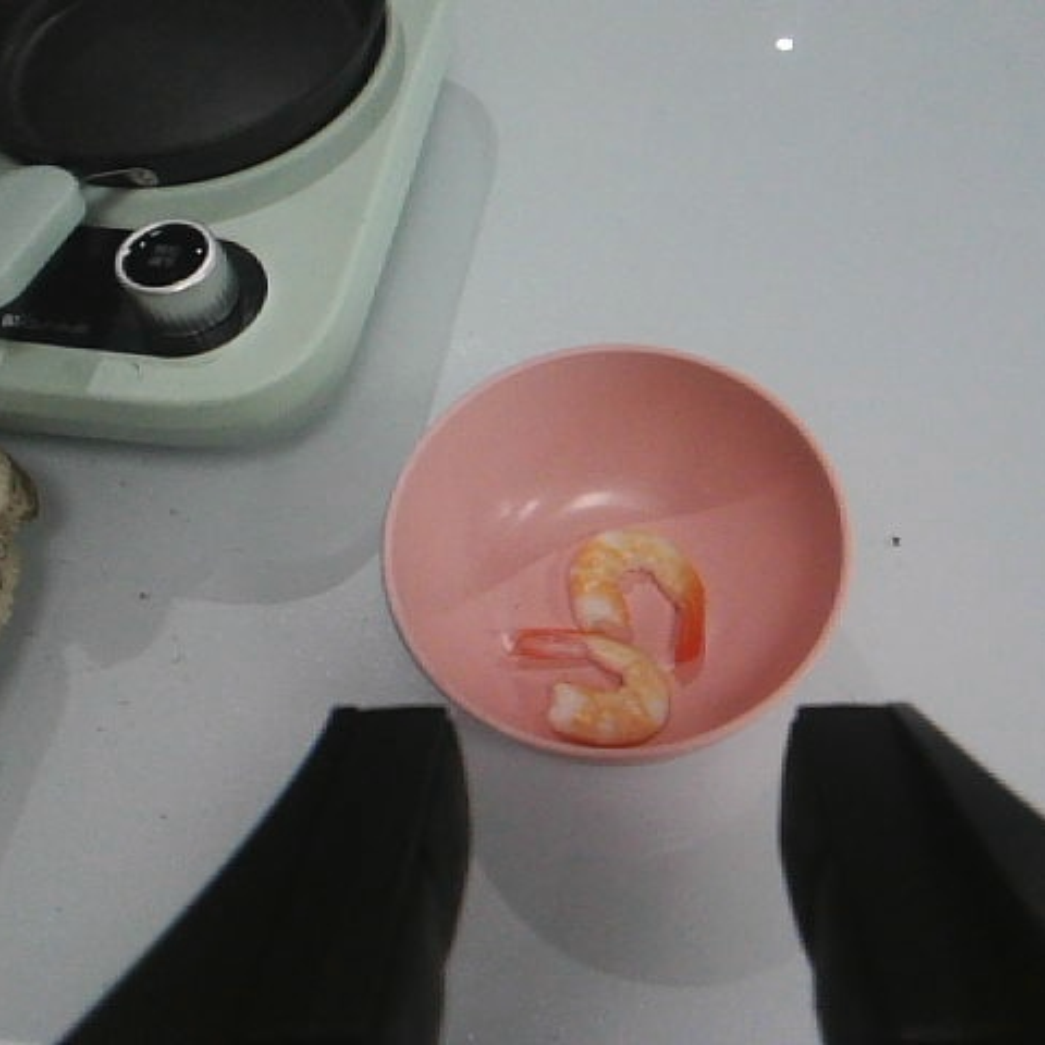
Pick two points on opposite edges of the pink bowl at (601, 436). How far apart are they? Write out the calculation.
Real size ≈ 12.9 cm
Edges: (487, 721), (743, 379)
Apparent size = √((743 - 487)² + (721 - 379)²) = 427 px
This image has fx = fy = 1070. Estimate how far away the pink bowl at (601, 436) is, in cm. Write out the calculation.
Depth = focal length × real size / apparent size = 1070 × 12.9 / 427 = 32.3 cm
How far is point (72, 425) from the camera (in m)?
0.357
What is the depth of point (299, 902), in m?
0.084
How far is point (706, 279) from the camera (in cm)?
43.3
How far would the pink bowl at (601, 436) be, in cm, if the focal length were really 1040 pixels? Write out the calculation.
Depth = focal length × real size / apparent size = 1040 × 12.9 / 427 = 31.4 cm
